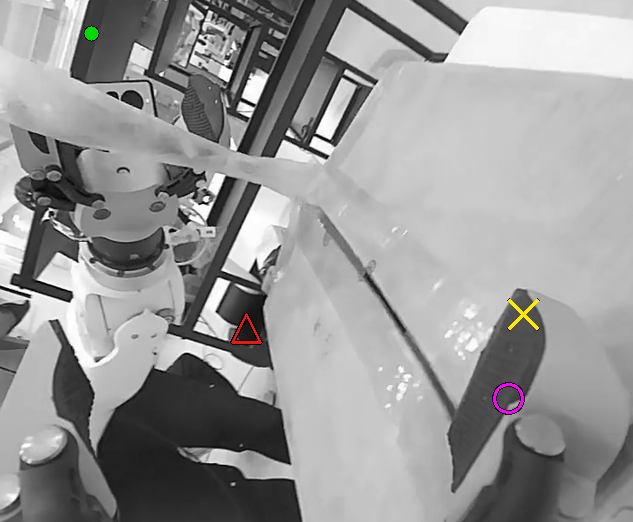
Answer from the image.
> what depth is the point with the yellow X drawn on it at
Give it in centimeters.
Its depth is about 9.4 cm.
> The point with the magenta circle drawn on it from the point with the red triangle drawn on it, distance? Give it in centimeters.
Somewhere around 155.8 cm.
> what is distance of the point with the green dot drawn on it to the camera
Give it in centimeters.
That's 64.0 cm.
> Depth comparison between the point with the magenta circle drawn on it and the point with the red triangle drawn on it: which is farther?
I'd go with the point with the red triangle drawn on it.
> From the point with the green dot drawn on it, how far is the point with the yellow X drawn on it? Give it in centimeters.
Roughly 75.5 cm in a straight line.
